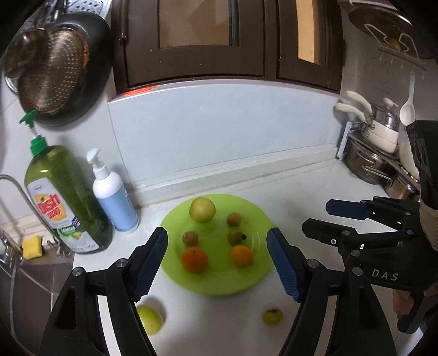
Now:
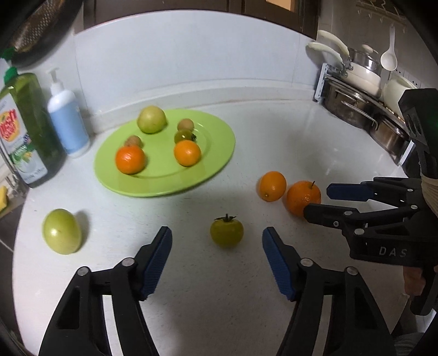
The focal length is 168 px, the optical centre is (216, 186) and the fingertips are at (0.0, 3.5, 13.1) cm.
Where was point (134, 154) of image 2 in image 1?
[197, 256]
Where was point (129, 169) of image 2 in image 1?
[195, 270]
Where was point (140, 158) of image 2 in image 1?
[203, 259]
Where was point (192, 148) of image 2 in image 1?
[245, 252]
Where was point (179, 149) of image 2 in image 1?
[235, 252]
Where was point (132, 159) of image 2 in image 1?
[197, 261]
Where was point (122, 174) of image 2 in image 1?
[189, 273]
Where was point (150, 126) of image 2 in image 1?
[202, 217]
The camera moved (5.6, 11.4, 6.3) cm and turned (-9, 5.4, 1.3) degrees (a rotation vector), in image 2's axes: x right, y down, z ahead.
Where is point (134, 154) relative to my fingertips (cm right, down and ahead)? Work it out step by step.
In image 1: (197, 256)
Lens distortion: too large to triangulate
Depth by eye ~ 18.9 cm
Right of the camera ~ -10.3 cm
Down from the camera ~ -4.0 cm
From the fingertips = (right, down, depth) - fingertips = (-10.3, -4.0, 18.9) - (0.0, 3.5, 13.1) = (-10.3, -7.5, 5.8) cm
Would closing now pinch that exact spot? no
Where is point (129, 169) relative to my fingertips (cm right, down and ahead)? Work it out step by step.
In image 1: (195, 270)
Lens distortion: too large to triangulate
Depth by eye ~ 18.9 cm
Right of the camera ~ -11.0 cm
Down from the camera ~ -2.1 cm
From the fingertips = (right, down, depth) - fingertips = (-11.0, -2.1, 18.9) - (0.0, 3.5, 13.1) = (-11.0, -5.6, 5.8) cm
Would closing now pinch that exact spot? no
